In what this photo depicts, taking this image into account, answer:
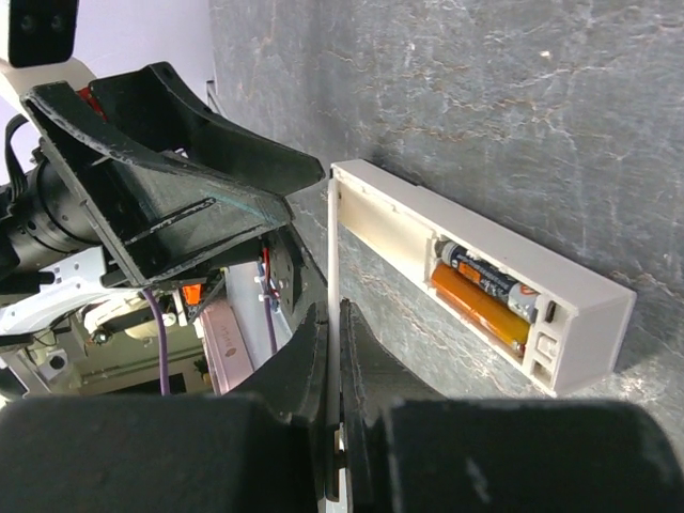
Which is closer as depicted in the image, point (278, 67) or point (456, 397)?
point (456, 397)

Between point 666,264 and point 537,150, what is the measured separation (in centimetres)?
4.9

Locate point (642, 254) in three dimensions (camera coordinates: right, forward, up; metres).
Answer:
(0.076, 0.116, 0.000)

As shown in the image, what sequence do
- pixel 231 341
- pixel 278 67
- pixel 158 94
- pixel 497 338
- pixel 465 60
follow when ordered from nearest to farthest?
pixel 497 338, pixel 465 60, pixel 158 94, pixel 278 67, pixel 231 341

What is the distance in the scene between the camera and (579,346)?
0.388 ft

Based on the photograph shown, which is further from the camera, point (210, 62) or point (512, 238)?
point (210, 62)

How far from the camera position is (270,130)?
1.345 ft

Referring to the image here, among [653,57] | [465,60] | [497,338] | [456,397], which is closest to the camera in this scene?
[653,57]

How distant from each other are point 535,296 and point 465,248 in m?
0.032

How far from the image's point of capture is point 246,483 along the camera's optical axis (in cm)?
3.2

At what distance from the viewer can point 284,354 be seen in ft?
0.322

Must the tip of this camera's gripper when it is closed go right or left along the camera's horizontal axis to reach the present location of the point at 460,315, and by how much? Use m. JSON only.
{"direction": "right", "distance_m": 0.042}

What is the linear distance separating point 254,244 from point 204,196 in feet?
0.762

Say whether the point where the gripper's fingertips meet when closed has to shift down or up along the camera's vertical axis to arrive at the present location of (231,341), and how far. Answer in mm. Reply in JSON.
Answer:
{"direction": "down", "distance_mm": 131}

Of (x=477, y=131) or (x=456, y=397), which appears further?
(x=456, y=397)

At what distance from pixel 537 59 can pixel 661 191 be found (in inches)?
2.07

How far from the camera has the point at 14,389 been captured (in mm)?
667

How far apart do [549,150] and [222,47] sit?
48.3 cm

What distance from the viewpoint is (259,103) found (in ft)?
1.403

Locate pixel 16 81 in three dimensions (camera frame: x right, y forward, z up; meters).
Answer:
(-0.156, 0.219, 0.084)

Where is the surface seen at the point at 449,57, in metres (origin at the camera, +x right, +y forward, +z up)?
(0.039, 0.169, 0.073)

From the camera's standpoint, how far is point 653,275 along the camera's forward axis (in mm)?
114

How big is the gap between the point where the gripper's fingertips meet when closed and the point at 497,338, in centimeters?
5.1

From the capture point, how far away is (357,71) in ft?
0.780

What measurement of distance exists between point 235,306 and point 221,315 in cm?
5.6

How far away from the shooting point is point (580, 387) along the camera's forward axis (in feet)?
0.417

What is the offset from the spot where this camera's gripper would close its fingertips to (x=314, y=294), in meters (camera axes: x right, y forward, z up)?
(-0.020, 0.227, -0.013)
